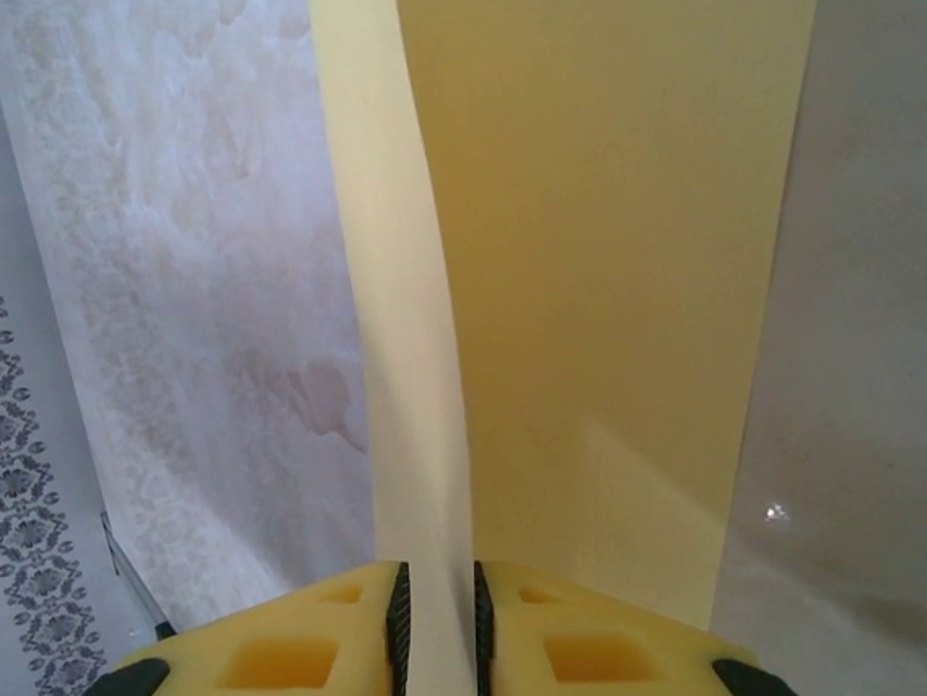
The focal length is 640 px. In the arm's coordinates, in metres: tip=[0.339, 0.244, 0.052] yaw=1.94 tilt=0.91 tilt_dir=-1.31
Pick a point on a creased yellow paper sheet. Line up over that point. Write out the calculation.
Creased yellow paper sheet: pixel (577, 114)
Where the gripper would land: (608, 497)
Gap right in the picture ≈ -0.012 m
Gap up in the picture ≈ 0.065 m
Picture right, in the arm's axes = (cos(yaw), sin(yaw)) = (cos(1.94), sin(1.94)) = (-0.361, 0.933)
Picture up, in the arm's axes = (-sin(yaw), cos(yaw)) = (-0.933, -0.361)
Move = gap right × picture right + gap up × picture up = -0.012 × (-0.361, 0.933) + 0.065 × (-0.933, -0.361) = (-0.056, -0.035) m
Target = tip + move = (0.339, 0.244) + (-0.056, -0.035) = (0.283, 0.209) m
Length of the move = √((-0.056)² + (-0.035)²) = 0.066 m
Lined up before moving (within 0.02 m)? 0.066 ≥ 0.02, so no
